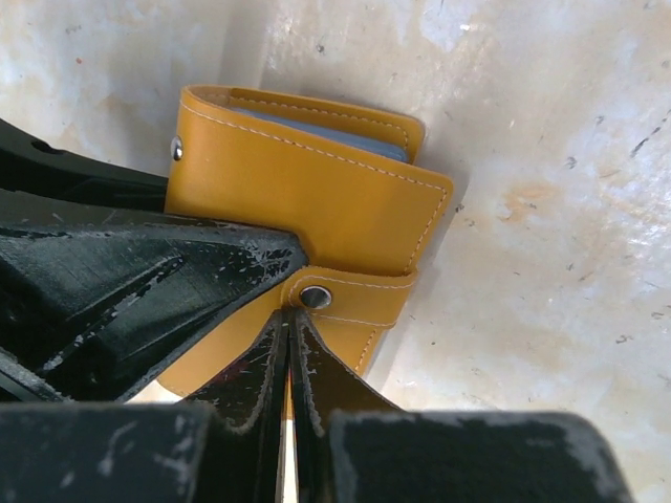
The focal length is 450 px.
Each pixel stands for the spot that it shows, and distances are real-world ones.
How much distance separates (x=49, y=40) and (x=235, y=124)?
12.2 cm

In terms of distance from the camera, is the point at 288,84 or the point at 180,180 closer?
the point at 180,180

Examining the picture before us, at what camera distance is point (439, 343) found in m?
0.162

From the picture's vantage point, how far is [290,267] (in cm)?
13.5

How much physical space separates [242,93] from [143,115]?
60 mm

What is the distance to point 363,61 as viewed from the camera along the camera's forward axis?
135mm

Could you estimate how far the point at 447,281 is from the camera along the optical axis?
152 mm

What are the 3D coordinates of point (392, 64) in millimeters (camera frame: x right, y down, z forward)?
(16, -54, 133)

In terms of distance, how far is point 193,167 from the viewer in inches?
4.77

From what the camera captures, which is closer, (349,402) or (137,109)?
(349,402)

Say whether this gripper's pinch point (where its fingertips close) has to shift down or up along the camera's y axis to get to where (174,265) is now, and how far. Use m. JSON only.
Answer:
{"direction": "up", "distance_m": 0.018}

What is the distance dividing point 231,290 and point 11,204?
60 mm

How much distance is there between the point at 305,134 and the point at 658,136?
8.7 cm

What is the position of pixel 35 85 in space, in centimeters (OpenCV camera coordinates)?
(-13.2, -7.3, 18.9)

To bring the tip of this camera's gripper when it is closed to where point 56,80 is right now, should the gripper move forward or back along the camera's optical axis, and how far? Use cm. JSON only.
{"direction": "forward", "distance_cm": 3.5}

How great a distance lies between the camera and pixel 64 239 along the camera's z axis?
0.109 meters

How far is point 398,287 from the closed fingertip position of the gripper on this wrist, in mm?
36

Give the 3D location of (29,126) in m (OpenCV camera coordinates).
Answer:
(-0.143, -0.059, 0.200)

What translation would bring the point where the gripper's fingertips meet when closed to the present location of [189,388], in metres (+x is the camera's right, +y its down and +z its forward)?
(-0.037, 0.028, 0.010)

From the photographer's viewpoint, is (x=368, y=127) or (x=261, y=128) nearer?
(x=261, y=128)

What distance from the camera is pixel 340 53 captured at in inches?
5.39

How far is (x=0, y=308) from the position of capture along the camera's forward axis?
111 millimetres

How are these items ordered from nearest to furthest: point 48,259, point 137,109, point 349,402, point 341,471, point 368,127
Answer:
1. point 341,471
2. point 349,402
3. point 48,259
4. point 368,127
5. point 137,109

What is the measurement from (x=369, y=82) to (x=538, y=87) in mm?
46

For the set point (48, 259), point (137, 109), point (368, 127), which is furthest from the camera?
point (137, 109)

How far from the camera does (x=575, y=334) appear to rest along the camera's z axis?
0.470 feet
